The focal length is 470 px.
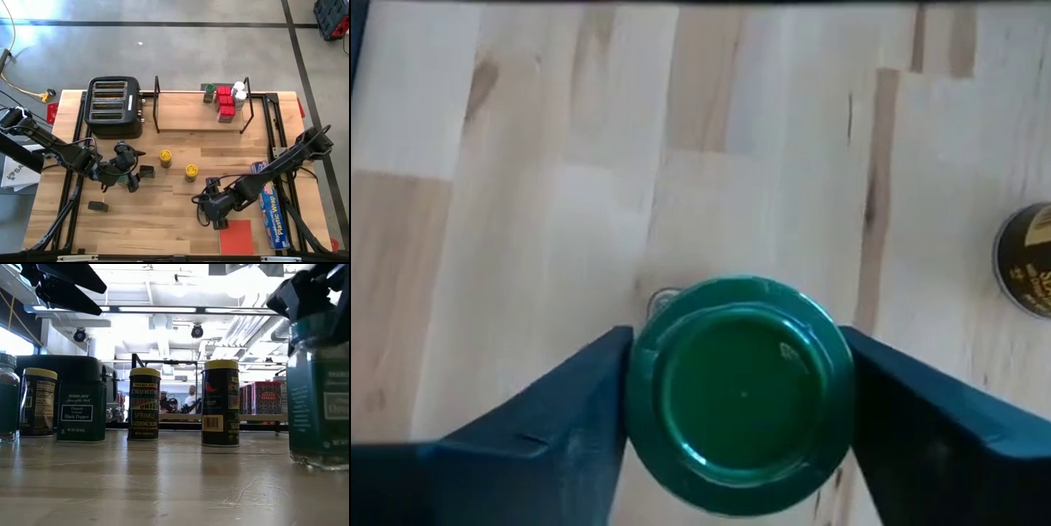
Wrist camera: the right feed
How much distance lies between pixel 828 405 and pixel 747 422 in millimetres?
15

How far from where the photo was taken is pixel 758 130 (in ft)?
0.676

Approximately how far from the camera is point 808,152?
8.08 inches

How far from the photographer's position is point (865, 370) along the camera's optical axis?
0.088m

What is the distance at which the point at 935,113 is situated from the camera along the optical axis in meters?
0.207

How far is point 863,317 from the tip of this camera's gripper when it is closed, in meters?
0.107

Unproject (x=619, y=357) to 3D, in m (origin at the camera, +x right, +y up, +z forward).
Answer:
(-0.015, -0.018, 0.088)

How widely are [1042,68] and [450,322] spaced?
11.00 inches

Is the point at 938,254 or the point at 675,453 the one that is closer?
the point at 675,453

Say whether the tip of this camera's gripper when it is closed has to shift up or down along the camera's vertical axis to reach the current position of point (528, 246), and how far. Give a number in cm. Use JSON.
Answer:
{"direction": "up", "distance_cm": 2.6}

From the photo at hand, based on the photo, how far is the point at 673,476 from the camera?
0.282 feet

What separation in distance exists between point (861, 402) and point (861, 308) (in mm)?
115

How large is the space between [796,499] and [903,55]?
197 millimetres

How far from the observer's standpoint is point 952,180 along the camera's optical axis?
0.204m

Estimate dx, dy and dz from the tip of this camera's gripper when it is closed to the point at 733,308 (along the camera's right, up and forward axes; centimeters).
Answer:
(-0.2, 1.1, -2.2)

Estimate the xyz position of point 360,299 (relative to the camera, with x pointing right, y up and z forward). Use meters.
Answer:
(-0.146, -0.016, 0.197)

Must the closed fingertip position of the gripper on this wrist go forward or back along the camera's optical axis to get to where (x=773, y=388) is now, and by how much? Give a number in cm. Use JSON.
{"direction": "back", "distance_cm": 2.2}

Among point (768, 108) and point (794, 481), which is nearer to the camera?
point (794, 481)

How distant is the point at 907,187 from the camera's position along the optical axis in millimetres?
204

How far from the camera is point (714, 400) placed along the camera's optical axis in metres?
0.087

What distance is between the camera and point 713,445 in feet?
0.284

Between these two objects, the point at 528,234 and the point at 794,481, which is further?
the point at 528,234

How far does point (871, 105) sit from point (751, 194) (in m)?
0.066

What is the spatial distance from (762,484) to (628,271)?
4.97 inches

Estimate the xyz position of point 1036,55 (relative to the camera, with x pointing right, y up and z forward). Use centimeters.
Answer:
(14.8, 9.1, 21.1)
